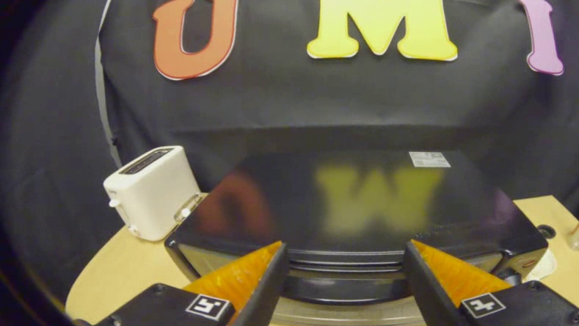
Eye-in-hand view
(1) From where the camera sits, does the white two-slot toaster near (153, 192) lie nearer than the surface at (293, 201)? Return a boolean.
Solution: False
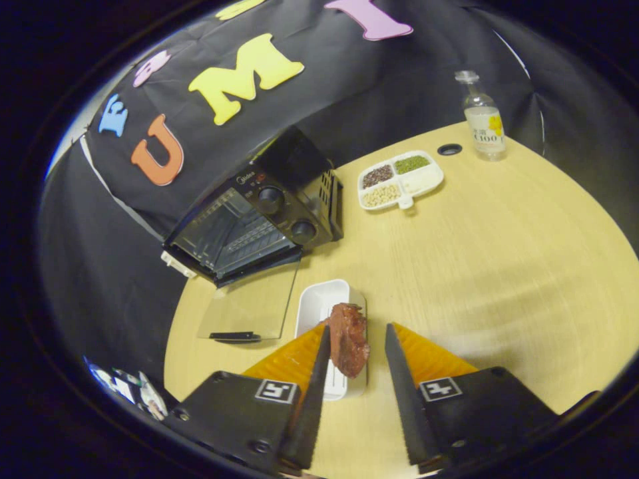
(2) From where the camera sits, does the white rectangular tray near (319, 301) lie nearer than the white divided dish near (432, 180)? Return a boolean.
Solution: True
